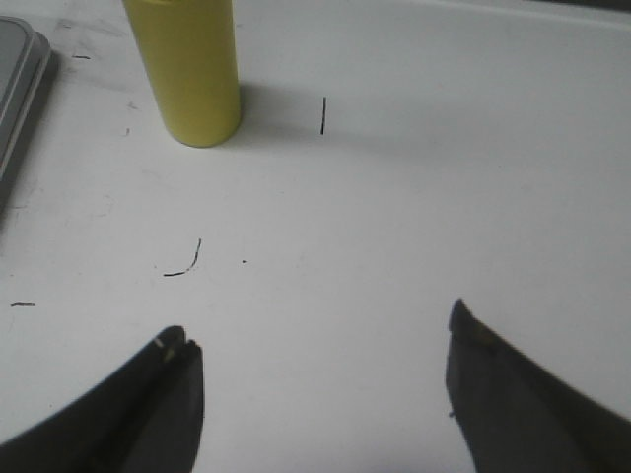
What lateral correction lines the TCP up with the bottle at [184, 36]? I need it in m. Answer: 0.079 m left
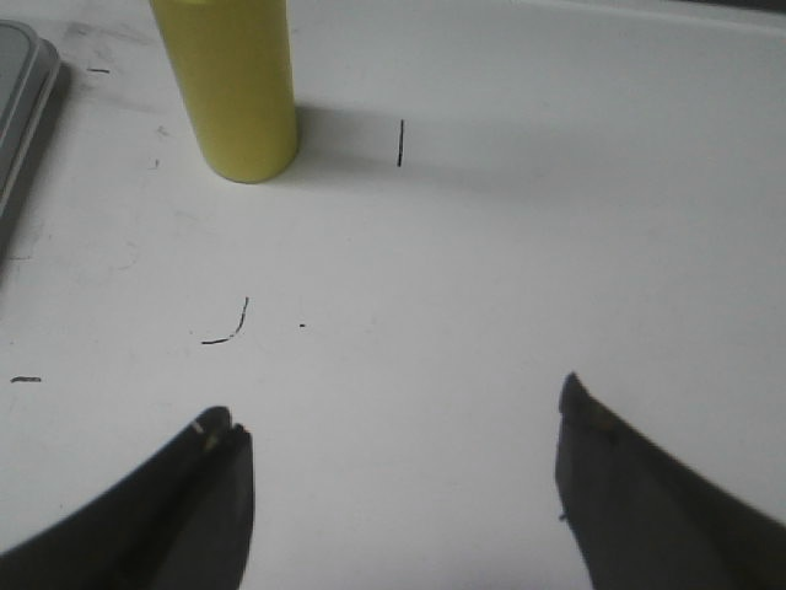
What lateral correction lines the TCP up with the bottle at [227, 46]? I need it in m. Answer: 0.080 m left
